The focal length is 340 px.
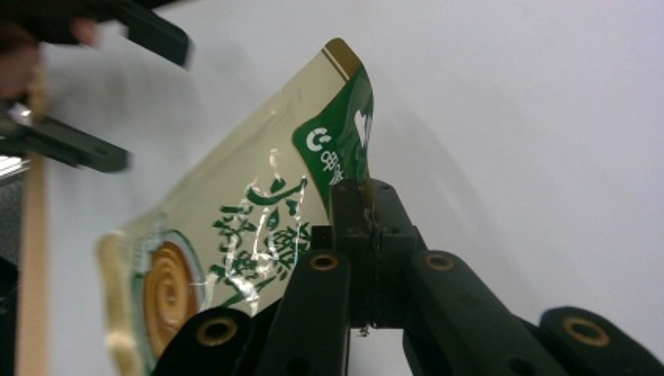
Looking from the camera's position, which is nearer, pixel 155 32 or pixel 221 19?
pixel 155 32

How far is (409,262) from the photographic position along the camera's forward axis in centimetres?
7.3

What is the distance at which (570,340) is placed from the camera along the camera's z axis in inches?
2.03

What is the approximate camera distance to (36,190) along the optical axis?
22.2 centimetres

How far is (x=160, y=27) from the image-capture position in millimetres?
194

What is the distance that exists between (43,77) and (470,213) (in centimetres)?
33.6

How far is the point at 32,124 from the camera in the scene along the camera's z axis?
0.148 m

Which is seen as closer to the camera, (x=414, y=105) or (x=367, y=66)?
(x=414, y=105)

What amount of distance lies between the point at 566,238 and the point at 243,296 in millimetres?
162

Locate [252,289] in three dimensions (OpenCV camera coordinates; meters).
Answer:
(-0.034, 0.045, 0.149)

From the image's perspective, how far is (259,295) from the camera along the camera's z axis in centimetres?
14.8

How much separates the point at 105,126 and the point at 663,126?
0.357 metres

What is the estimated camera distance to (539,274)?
16.7 cm

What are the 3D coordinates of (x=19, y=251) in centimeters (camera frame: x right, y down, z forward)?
(-18.8, 3.9, 20.4)

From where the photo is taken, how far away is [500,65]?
0.231 m

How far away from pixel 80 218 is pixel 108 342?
0.084 meters

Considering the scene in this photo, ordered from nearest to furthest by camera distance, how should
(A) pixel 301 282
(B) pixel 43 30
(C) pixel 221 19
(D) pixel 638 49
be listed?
(A) pixel 301 282 < (B) pixel 43 30 < (D) pixel 638 49 < (C) pixel 221 19

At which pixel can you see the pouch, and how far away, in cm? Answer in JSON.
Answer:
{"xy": [235, 235], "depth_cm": 16.5}
